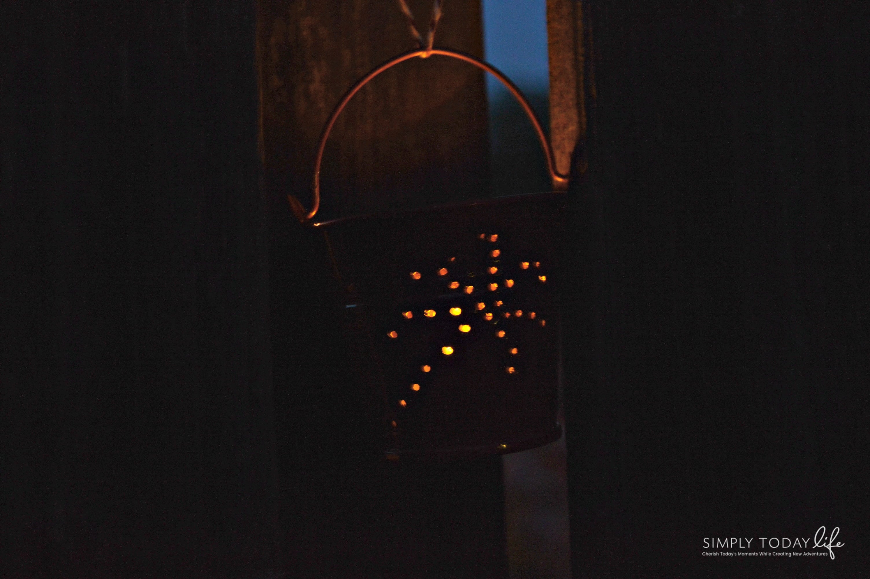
depth from camera for the hanging bucket
Roughly is fine.
Around 33 centimeters.
Hey, how wide's the hanging bucket? Roughly is fine.
Around 11 centimeters, I'd say.
Along its longest axis, how long is the hanging bucket? Roughly is fine.
20 centimeters or so.
